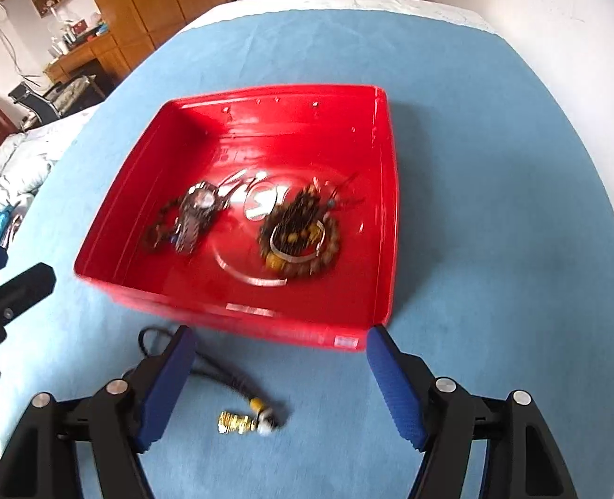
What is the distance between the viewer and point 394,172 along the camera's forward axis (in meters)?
0.190

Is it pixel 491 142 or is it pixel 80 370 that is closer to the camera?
pixel 80 370

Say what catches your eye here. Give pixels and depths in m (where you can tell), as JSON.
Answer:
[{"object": "dark bead bracelet", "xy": [154, 235]}, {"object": "gold pendant", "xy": [243, 423], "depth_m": 0.179}, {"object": "red tray", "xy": [384, 214]}]

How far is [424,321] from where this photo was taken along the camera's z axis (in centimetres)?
20.5

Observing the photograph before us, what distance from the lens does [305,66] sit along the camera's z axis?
0.396 metres

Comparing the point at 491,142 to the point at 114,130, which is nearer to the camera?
the point at 491,142

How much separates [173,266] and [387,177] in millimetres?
207

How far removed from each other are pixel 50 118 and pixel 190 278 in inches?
93.16

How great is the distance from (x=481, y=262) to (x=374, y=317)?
112mm

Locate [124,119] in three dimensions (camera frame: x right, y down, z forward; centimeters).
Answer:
(-32.2, -23.8, 40.5)

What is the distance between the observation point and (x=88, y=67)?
168.4cm

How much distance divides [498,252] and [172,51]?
781 millimetres

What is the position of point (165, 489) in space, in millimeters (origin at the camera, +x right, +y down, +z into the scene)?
(-109, 197, 152)

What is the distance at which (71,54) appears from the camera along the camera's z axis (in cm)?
152.4

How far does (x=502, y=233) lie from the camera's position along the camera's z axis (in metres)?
0.232

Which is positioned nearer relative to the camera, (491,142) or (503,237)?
(503,237)

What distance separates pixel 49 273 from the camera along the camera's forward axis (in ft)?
0.345

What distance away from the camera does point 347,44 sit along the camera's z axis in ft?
1.418
